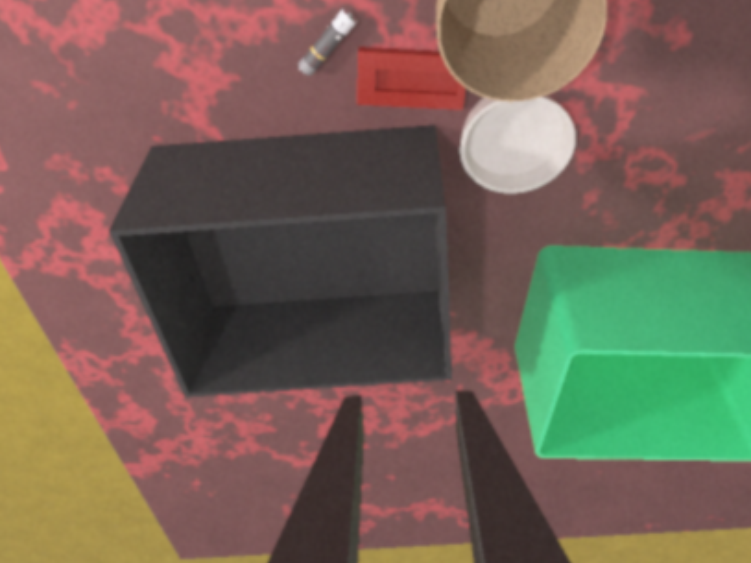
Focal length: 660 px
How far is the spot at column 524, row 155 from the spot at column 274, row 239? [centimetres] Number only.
19.0
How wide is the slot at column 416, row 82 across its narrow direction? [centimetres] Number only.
1.5
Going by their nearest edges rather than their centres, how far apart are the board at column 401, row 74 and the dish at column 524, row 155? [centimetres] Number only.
0.6
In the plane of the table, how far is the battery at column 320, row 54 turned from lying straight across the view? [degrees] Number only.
51
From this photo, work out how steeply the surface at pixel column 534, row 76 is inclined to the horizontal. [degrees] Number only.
86
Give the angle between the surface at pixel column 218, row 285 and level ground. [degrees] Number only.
1
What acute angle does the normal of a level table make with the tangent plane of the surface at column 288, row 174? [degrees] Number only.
0
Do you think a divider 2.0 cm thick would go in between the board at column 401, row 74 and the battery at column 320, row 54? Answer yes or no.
No
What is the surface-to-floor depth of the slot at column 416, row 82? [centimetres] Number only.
0.4
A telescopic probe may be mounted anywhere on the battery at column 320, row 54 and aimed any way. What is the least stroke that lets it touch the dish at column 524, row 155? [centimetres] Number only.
9.1
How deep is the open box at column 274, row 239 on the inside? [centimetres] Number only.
8.4
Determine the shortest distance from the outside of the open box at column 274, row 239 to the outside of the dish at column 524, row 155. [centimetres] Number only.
1.5
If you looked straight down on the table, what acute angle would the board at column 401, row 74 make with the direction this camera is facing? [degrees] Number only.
88
